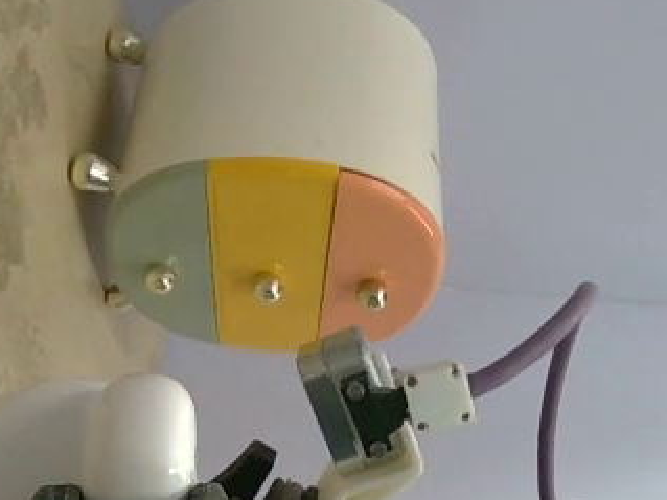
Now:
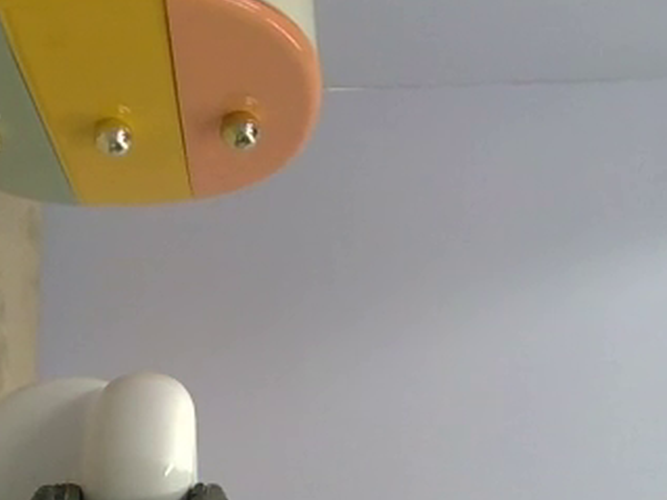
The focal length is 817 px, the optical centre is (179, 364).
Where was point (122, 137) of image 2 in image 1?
[275, 288]
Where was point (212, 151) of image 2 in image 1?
[346, 309]
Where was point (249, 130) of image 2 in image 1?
[380, 295]
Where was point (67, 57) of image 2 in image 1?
[249, 220]
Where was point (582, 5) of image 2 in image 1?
[655, 237]
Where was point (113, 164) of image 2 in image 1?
[260, 310]
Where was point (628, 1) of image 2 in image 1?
out of view
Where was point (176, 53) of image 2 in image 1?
[335, 227]
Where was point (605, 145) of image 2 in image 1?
out of view
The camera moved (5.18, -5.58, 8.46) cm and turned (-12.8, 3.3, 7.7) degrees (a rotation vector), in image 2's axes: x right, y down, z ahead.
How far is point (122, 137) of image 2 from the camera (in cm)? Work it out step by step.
Same point in image 1: (275, 288)
Lens distortion: small
With the camera's turn undone = (275, 288) rotated by (12.8, -3.3, -7.7) degrees = (207, 88)
Shift in x = 207 - 122 = 85 px
Pixels from centre = 207 - 179 = 28 px
Depth = (focal length * move right - pixels from centre * move ahead) / shift = (817 * 5.18 - 28 * 8.46) / 85 = (4232.06 - 236.88) / 85 = 3995.18 / 85 = 47.0 cm
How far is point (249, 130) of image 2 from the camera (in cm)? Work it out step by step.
Same point in image 1: (380, 295)
Lens distortion: small
With the camera's turn undone = (380, 295) rotated by (12.8, -3.3, -7.7) degrees = (315, 82)
Shift in x = 315 - 249 = 66 px
Pixels from centre = 315 - 179 = 136 px
Depth = (focal length * move right - pixels from centre * move ahead) / shift = (817 * 5.18 - 136 * 8.46) / 66 = (4232.06 - 1150.56) / 66 = 3081.5 / 66 = 46.7 cm
